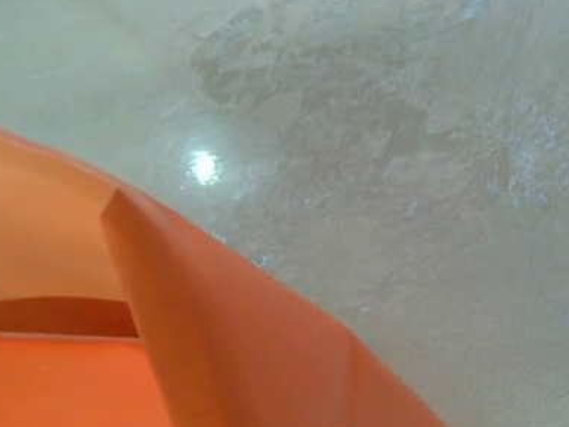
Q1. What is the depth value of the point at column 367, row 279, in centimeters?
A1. about 26.5 cm

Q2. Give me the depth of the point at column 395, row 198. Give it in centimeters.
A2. about 27.8 cm

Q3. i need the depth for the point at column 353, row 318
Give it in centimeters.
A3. about 25.9 cm

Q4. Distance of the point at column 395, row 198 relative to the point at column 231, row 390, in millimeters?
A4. about 227 mm

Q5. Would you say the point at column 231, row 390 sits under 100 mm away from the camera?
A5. yes

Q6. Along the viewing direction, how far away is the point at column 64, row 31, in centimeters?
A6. about 47.7 cm

